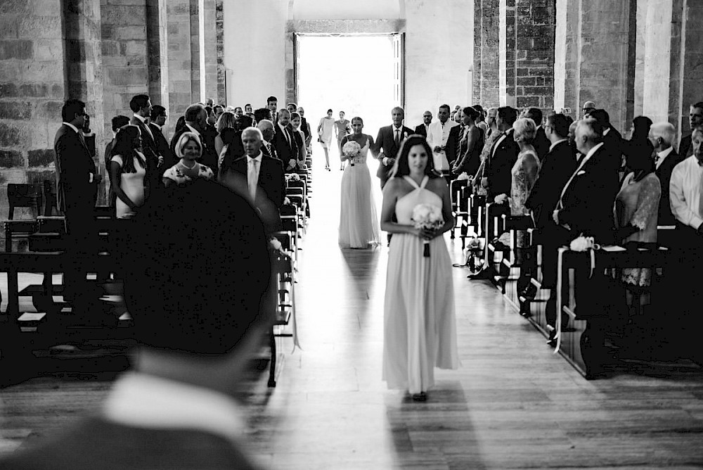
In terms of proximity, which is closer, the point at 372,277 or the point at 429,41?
the point at 372,277

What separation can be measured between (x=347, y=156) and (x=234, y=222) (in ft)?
42.0

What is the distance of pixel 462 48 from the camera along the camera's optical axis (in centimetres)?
3434

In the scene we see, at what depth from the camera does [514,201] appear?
9.77m

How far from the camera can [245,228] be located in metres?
1.21

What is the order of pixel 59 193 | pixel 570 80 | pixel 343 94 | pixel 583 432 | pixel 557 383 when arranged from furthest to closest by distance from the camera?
pixel 343 94
pixel 570 80
pixel 59 193
pixel 557 383
pixel 583 432

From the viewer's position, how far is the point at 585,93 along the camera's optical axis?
53.4 ft

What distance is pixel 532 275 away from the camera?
923 centimetres

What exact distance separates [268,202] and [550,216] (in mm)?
2629

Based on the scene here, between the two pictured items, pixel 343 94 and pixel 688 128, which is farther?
pixel 343 94

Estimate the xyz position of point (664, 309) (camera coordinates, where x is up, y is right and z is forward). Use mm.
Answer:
(-655, 2739, 7918)

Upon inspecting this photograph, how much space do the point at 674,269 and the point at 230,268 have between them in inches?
275

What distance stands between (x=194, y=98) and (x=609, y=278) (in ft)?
49.2

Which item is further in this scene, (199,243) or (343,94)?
(343,94)

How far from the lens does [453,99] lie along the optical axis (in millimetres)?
34062

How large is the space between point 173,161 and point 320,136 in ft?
73.3

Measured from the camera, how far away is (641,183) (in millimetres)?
7578

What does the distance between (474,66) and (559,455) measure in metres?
25.7

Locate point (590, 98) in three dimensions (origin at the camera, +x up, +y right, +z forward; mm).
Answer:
(2453, 4316, 16328)

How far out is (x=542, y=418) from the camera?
607cm

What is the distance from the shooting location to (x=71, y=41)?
41.6ft

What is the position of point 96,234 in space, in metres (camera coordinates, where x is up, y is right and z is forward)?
(0.00, -2.61, 9.29)

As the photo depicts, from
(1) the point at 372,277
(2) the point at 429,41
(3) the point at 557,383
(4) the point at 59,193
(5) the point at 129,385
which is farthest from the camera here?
(2) the point at 429,41
